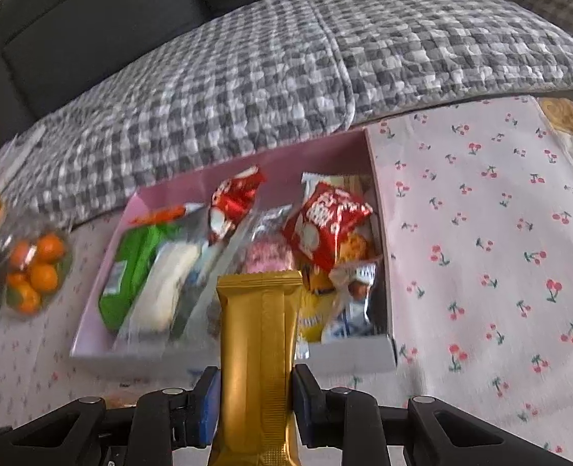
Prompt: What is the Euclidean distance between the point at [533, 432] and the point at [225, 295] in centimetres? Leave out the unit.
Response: 18.6

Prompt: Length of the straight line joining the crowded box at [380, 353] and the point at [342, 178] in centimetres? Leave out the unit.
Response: 15.6

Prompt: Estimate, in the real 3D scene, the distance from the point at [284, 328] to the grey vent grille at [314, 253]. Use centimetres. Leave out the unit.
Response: Grey vent grille not found

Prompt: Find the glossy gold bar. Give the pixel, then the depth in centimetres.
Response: [257, 364], 13.3 cm

